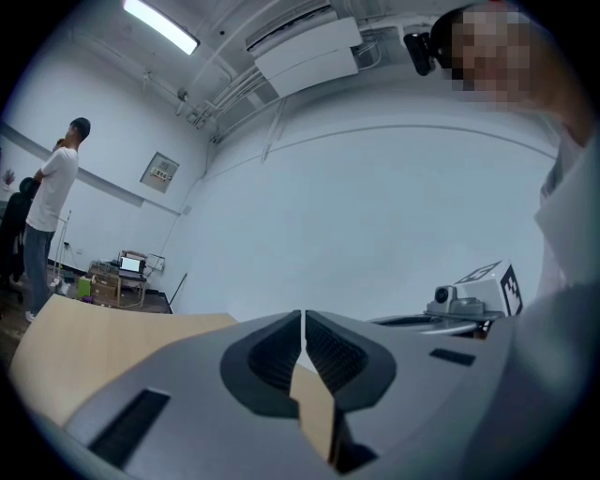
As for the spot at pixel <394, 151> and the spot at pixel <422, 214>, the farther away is the spot at pixel <394, 151>.
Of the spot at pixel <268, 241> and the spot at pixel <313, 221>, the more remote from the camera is the spot at pixel <268, 241>.
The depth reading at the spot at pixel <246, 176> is 126 centimetres.
